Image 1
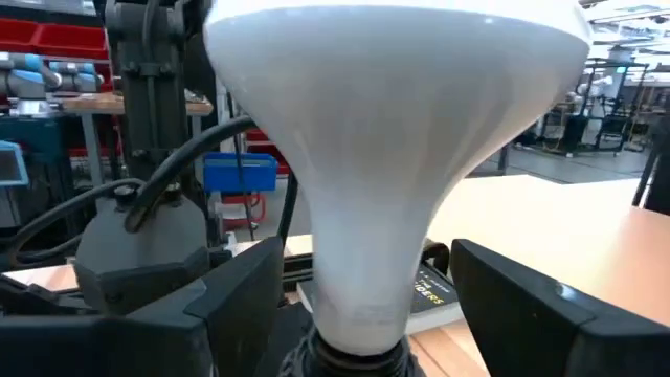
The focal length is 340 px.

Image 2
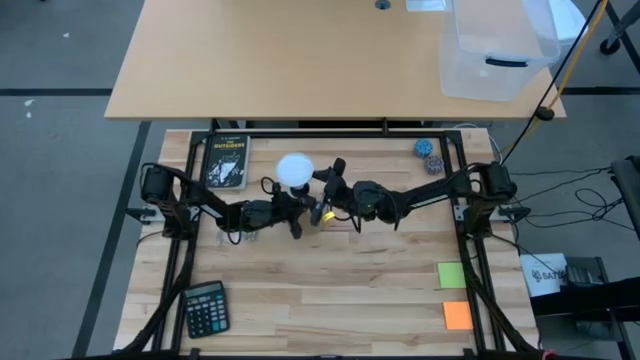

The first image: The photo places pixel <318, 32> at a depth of 6.8 centimetres.
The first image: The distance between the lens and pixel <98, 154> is 195.0 centimetres.
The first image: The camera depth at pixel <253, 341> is 7.9 centimetres.
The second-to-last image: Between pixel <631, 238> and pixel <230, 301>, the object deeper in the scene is pixel <631, 238>.
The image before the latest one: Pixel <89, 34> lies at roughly 326.2 centimetres from the camera.
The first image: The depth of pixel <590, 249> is 67.5 centimetres.
